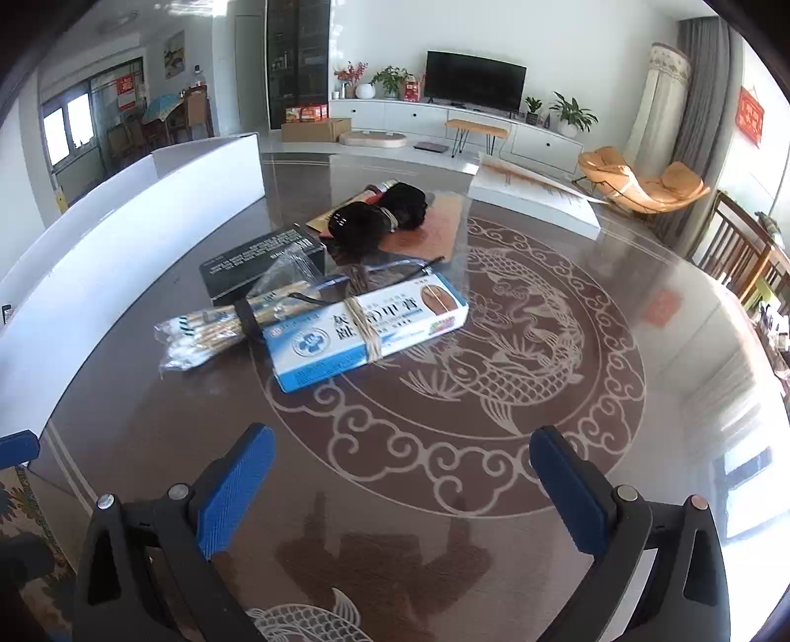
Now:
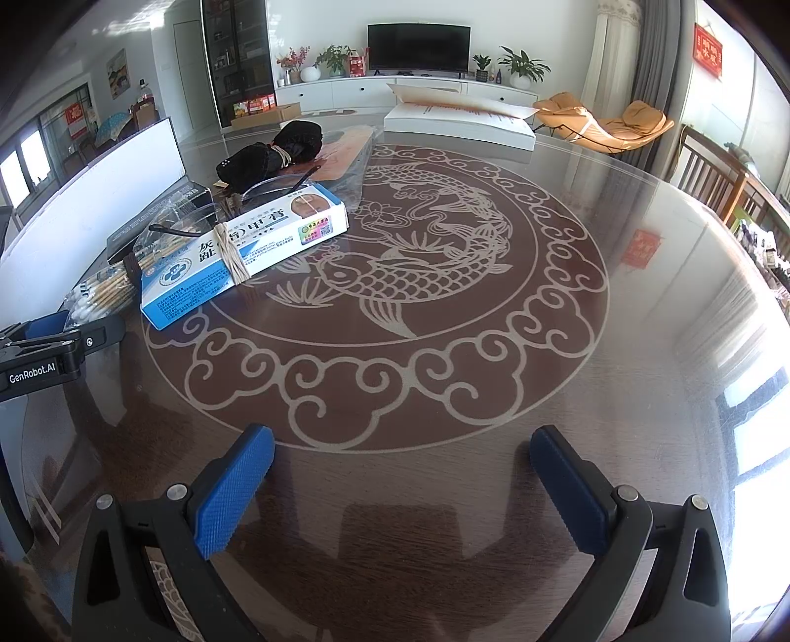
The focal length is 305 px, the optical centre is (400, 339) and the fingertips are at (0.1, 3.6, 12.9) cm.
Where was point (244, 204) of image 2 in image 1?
[368, 276]
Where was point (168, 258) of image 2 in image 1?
[295, 321]
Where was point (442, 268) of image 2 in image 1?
[537, 376]
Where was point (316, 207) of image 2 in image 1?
[445, 304]
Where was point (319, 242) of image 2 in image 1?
[441, 334]
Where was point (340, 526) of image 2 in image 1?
[471, 567]
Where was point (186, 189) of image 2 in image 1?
[297, 238]
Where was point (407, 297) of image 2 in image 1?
[514, 400]
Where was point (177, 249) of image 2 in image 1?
[303, 313]
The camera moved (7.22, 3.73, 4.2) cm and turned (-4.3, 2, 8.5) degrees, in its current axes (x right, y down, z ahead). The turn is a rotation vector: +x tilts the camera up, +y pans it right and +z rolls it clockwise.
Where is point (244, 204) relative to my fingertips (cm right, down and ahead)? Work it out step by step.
Match in image 1: (368, 276)
Lens distortion: too large to triangulate
Estimated depth ≈ 20.8 cm
Right of the camera ≈ -12.8 cm
Down from the camera ≈ -11.0 cm
From the fingertips = (right, down, depth) - fingertips = (-12.8, -11.0, 20.8) - (0.1, 3.6, 12.9) = (-12.9, -14.6, 7.9) cm
Is that point where the fingertips would close? no
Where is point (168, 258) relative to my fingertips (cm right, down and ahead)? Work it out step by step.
Match in image 1: (295, 321)
Lens distortion: too large to triangulate
Estimated depth ≈ 15.0 cm
Right of the camera ≈ -15.1 cm
Down from the camera ≈ -5.2 cm
From the fingertips = (right, down, depth) - fingertips = (-15.1, -5.2, 15.0) - (0.1, 3.6, 12.9) = (-15.2, -8.8, 2.1) cm
Is that point where the fingertips would close? no
